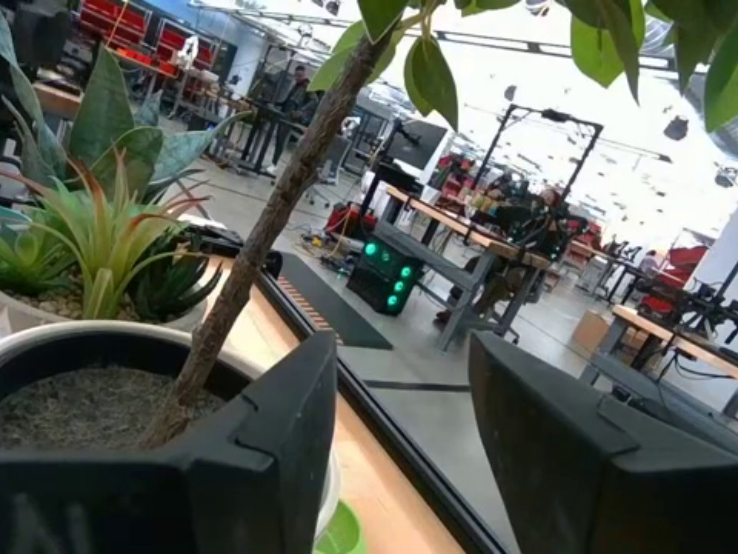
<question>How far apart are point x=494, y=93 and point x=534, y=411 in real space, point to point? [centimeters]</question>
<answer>445.5 centimeters</answer>
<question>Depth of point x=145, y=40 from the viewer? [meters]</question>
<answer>3.770 meters</answer>
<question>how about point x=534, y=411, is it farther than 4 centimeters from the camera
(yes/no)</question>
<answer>yes</answer>
